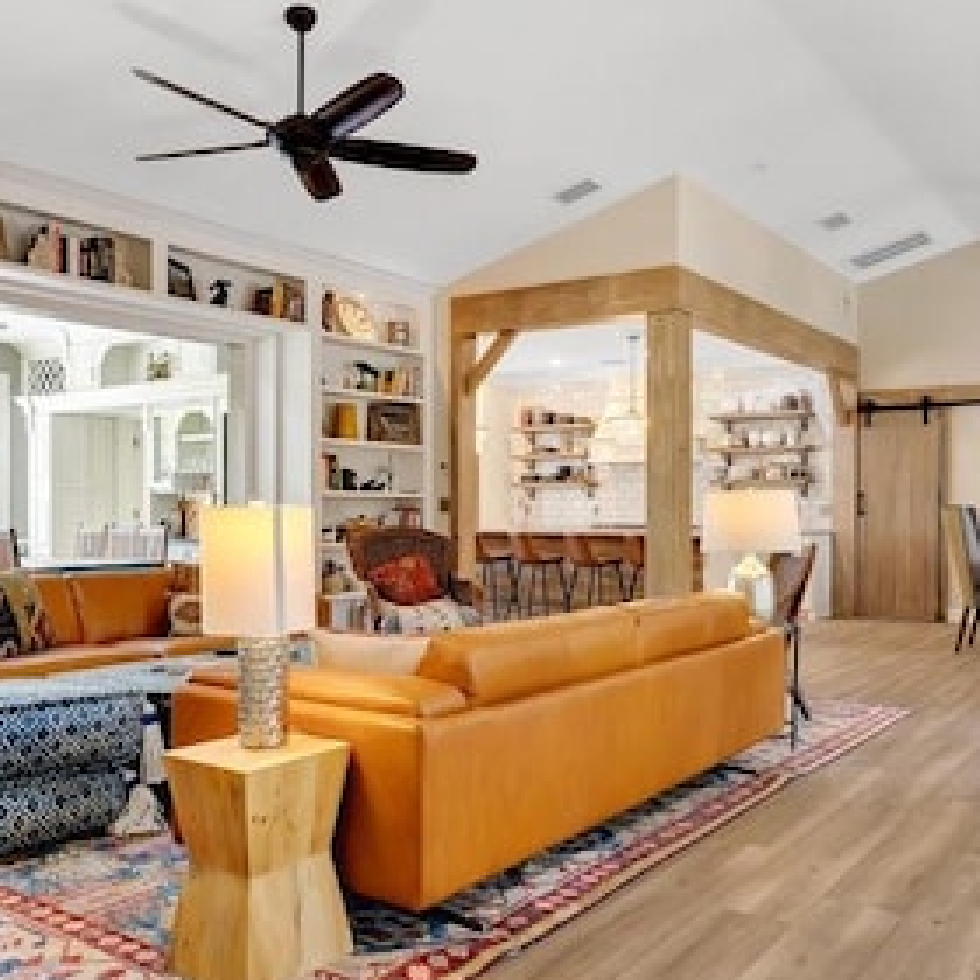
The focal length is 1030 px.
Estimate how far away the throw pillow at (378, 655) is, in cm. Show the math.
Opposite edges: (310, 647), (425, 653)
Real size ≈ 32.0 cm
Size in the image = √((425 - 310)² + (653 - 647)²) = 115 px
Distance from the camera = focal length · real size / size in the image = 1030 · 32.0 / 115 = 286.6 cm
